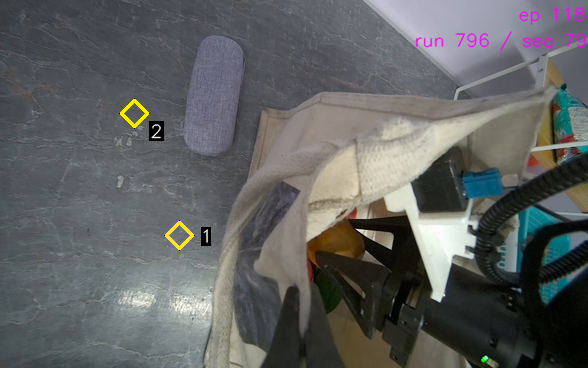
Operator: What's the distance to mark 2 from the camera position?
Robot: 26.8 cm
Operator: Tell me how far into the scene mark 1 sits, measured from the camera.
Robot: 28.2 cm
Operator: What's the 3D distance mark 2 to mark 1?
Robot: 16.1 cm
